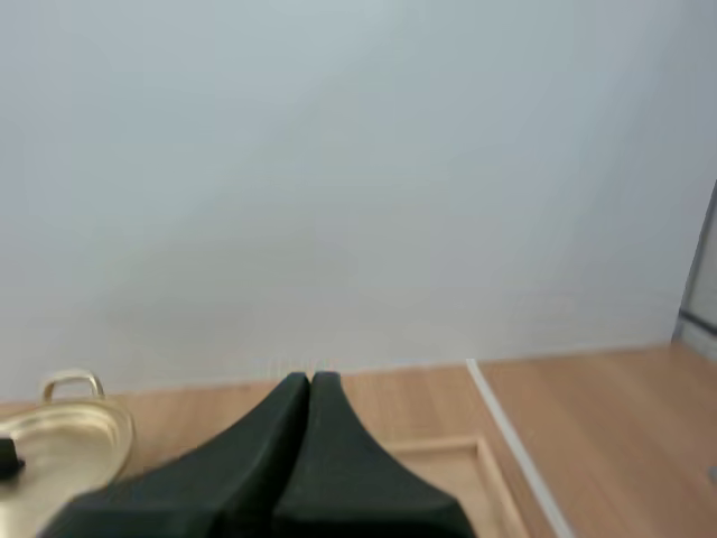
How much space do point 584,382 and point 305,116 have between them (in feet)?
1.339

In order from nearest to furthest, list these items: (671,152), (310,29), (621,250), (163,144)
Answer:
(310,29)
(163,144)
(671,152)
(621,250)

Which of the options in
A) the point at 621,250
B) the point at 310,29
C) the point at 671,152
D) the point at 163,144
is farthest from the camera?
the point at 621,250

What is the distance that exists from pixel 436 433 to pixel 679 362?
31.0 cm

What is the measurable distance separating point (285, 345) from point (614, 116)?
42.2 cm

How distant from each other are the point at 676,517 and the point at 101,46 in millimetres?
597

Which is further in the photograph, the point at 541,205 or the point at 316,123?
the point at 541,205

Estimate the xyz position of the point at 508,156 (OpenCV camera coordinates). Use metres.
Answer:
(0.147, -0.117, 0.432)

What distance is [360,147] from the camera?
0.420m

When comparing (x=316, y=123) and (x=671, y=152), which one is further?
(x=671, y=152)

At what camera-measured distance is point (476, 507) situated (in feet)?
1.085

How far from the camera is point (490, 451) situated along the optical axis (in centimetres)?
36.5

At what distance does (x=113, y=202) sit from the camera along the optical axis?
42.7 cm

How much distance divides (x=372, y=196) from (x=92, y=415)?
1.051 feet

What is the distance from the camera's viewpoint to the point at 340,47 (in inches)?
15.10

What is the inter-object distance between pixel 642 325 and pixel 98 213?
0.628 m

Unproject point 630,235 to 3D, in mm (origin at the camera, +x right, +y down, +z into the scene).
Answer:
(298, -42, 477)

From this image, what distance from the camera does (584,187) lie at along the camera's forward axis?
45.1cm

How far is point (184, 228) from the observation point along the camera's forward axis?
1.451 feet

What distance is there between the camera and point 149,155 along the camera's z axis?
0.411 meters

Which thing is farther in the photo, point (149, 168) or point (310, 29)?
point (149, 168)

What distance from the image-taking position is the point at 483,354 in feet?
1.736

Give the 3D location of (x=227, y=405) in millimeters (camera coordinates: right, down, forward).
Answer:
(-149, 147, 484)
